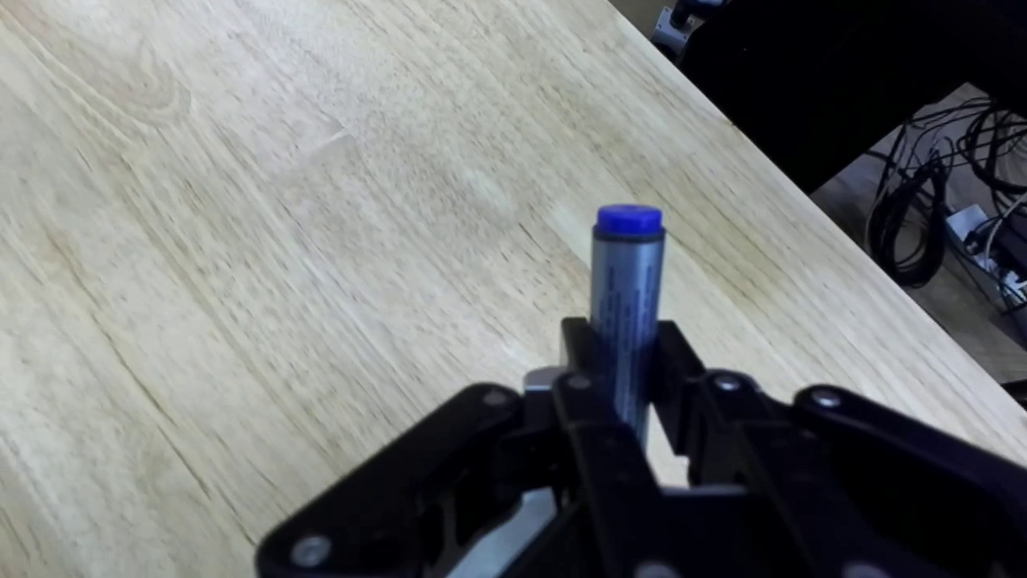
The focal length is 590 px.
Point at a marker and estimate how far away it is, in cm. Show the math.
Position in the image: (629, 234)
Edges: (590, 321), (656, 326)
Span in the image = √((656 - 590)² + (326 - 321)²) = 66 px
Physical span ≈ 1.7 cm
Distance = focal length · physical span / span in the image = 590 · 1.7 / 66 = 15.2 cm
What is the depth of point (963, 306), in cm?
119.1
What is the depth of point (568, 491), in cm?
10.9
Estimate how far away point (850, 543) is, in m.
0.074
